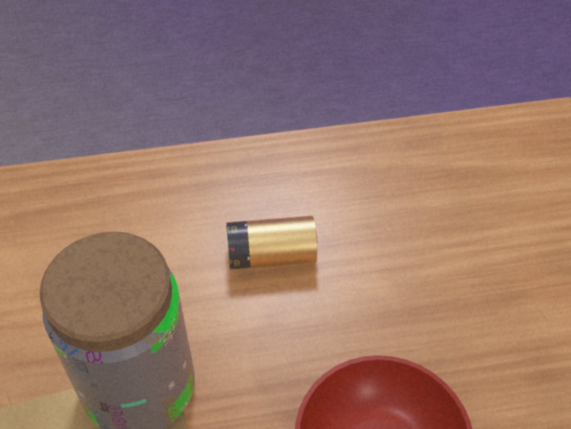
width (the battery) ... 3.2cm
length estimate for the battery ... 6.1cm
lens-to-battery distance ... 54.7cm
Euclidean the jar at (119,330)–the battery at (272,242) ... 17.0cm
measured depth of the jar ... 40.0cm
